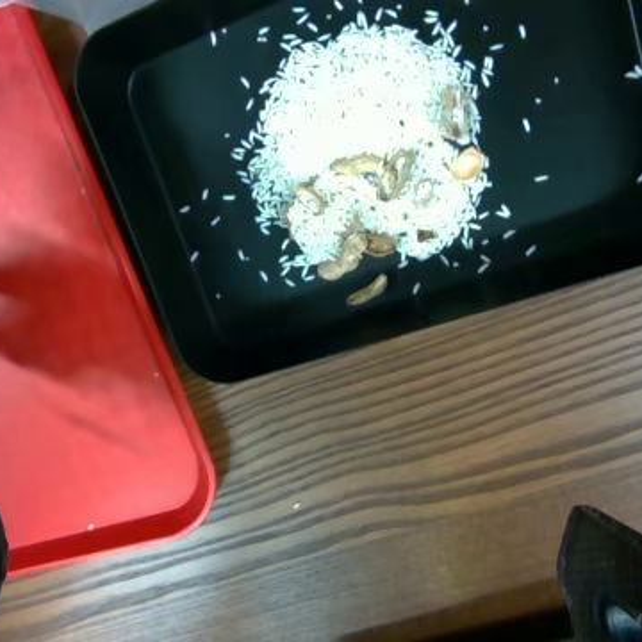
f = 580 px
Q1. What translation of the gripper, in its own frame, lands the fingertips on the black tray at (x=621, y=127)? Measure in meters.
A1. right by 0.164 m, up by 0.040 m and forward by 0.222 m

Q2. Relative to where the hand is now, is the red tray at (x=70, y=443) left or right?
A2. left

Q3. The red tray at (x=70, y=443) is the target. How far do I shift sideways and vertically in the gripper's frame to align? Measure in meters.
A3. left by 0.140 m and down by 0.160 m

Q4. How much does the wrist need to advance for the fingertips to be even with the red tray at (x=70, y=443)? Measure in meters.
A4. about 0.238 m

